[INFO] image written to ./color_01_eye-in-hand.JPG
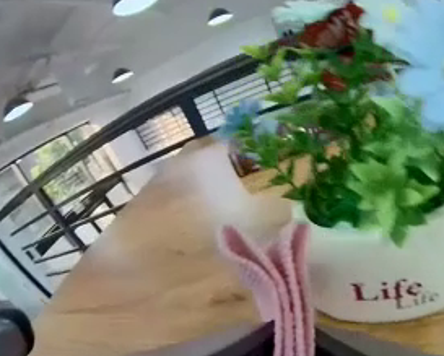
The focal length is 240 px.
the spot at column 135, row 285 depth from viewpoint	29.4 centimeters
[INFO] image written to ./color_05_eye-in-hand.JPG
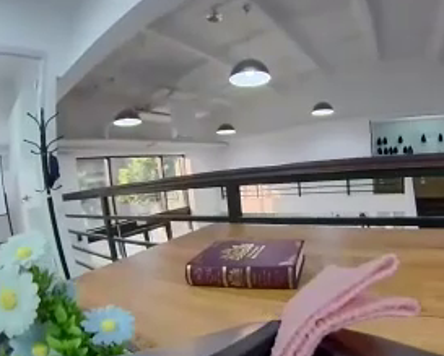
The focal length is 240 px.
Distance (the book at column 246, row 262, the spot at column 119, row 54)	471.6 centimeters
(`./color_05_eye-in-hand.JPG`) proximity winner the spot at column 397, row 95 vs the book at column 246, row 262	The book at column 246, row 262
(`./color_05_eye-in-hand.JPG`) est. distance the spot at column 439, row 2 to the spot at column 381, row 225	409.3 centimeters
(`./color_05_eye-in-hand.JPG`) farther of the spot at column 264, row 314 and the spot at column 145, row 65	The spot at column 145, row 65
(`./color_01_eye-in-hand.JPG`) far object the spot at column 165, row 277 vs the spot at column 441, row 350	The spot at column 165, row 277
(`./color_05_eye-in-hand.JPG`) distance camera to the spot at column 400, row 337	20.8 centimeters
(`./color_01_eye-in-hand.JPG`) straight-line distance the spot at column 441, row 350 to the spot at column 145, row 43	642.3 centimeters
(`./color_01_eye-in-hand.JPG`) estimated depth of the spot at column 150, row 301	25.4 centimeters
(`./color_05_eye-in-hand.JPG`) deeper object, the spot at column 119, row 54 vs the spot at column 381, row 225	The spot at column 119, row 54
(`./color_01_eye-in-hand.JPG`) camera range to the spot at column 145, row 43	538.4 centimeters
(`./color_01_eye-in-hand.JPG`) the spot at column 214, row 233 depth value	31.5 centimeters
